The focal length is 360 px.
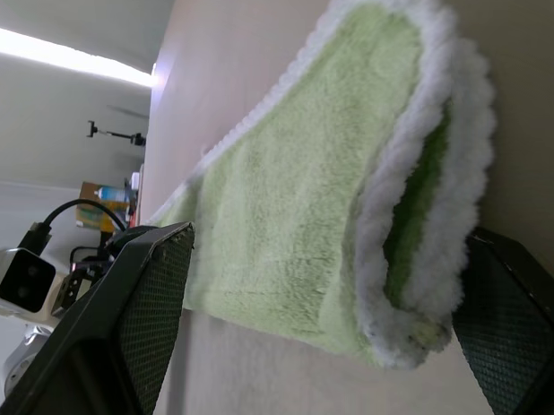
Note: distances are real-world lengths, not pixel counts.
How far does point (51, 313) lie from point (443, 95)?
0.328 metres

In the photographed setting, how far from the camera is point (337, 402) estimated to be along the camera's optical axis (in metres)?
0.137

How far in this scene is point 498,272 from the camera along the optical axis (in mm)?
68

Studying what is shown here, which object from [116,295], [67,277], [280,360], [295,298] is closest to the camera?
[116,295]

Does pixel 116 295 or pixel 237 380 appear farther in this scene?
pixel 237 380

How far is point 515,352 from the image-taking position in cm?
6.5

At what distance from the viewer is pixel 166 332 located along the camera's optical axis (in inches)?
3.07

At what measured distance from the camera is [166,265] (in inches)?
3.15

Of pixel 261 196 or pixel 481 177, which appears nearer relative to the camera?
pixel 481 177

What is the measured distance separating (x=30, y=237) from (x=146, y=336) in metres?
0.290

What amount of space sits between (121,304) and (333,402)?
111 millimetres

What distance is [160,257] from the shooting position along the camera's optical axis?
0.076m

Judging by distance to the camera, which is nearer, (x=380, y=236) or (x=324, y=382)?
(x=380, y=236)

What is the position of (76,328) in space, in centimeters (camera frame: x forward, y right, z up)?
(5.7, -3.2, -2.0)

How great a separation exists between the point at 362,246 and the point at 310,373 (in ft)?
0.342

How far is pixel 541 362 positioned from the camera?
59mm

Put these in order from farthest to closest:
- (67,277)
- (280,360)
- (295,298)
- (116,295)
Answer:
(67,277), (280,360), (295,298), (116,295)

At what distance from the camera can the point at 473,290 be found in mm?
73

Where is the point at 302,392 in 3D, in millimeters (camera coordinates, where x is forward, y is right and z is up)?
(160, 11, -83)

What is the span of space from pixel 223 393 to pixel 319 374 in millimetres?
126

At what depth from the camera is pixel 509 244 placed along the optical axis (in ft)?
0.232

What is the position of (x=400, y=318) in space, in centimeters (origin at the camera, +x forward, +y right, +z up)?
(7.1, 2.5, -2.2)
